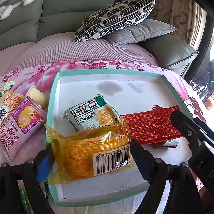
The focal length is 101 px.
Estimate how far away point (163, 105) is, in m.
0.200
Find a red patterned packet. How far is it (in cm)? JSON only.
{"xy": [150, 126], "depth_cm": 13.5}
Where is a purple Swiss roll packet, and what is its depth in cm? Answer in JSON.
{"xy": [18, 126], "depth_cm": 11.8}
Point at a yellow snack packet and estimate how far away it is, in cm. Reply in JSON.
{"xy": [91, 148], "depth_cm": 9.3}
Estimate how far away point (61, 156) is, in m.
0.090
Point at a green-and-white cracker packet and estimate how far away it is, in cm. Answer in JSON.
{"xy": [92, 115], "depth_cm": 14.1}
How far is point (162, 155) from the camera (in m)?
0.135
